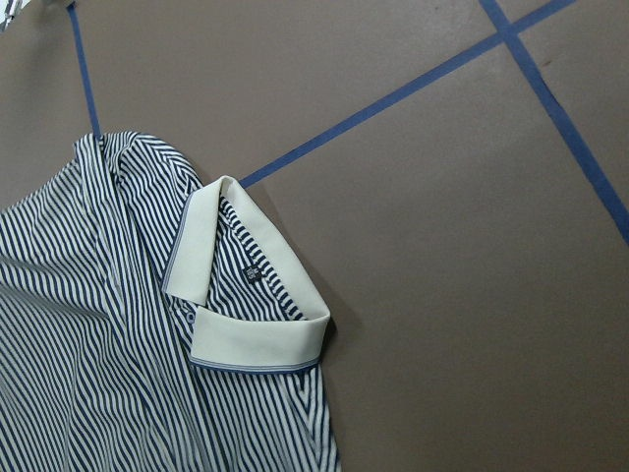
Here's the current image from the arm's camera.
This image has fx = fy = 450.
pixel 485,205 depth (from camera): 32 cm
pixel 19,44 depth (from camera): 60 cm
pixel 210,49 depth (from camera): 46 cm
